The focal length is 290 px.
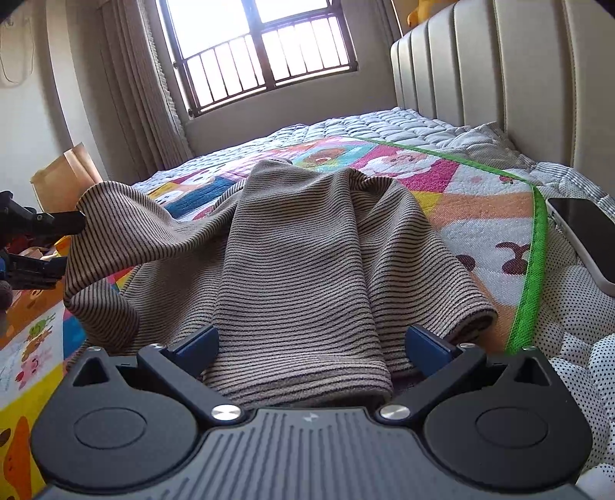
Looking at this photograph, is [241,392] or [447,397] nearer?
[447,397]

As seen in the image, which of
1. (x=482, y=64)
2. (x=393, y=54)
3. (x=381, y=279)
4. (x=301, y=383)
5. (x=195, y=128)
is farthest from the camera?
(x=195, y=128)

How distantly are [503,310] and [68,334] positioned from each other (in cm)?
41.2

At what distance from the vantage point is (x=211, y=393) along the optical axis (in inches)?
2.44

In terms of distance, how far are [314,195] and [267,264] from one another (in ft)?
0.346

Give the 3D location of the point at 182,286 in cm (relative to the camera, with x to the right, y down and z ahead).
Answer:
(-10.6, 2.0, 21.8)

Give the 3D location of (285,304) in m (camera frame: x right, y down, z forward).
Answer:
(-0.015, 0.025, 0.166)

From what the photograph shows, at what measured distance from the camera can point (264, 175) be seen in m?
0.321

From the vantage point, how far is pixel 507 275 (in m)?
0.156

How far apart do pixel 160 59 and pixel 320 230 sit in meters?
2.507

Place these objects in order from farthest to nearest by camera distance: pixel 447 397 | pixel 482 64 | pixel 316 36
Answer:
pixel 316 36 → pixel 482 64 → pixel 447 397

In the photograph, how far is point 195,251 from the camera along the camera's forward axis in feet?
0.807

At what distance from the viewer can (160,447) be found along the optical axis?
4.1 cm

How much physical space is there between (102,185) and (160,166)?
2.328m

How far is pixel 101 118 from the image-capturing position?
166.5 cm

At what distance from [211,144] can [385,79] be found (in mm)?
1443

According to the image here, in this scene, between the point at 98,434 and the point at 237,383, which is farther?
the point at 237,383

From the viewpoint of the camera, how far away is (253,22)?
1.608 metres

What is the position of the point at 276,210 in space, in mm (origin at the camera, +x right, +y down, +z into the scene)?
(-33, -49, 272)

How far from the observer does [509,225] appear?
0.190 m

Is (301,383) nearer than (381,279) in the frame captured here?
Yes

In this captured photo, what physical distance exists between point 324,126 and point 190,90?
164.8cm

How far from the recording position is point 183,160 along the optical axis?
204.7 centimetres
